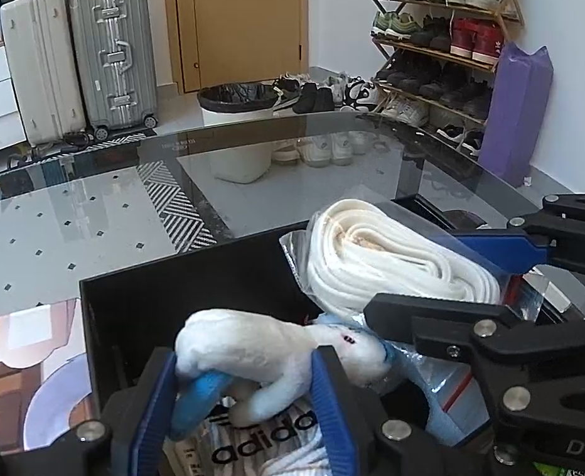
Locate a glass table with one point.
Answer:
(28,242)

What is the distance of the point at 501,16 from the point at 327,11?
1.364 m

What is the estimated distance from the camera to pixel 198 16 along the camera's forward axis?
1.976 m

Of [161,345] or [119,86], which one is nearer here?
[161,345]

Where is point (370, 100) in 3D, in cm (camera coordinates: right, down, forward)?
(41.5, -71.1, 189.7)

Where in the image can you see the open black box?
(110, 324)

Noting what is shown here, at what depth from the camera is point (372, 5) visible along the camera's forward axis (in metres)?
1.876

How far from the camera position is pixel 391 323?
5.19 inches

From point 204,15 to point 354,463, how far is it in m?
2.419

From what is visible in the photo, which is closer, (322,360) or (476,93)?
(322,360)

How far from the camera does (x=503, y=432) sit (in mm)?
71

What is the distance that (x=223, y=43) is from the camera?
215.7cm

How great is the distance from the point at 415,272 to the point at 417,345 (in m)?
0.037

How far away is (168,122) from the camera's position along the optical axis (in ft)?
5.849

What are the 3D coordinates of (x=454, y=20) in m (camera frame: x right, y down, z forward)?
(0.666, -0.859, 1.260)

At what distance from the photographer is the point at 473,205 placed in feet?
1.282

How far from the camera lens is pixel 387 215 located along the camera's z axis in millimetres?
188

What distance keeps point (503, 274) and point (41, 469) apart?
172 millimetres

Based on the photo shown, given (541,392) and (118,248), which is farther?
(118,248)
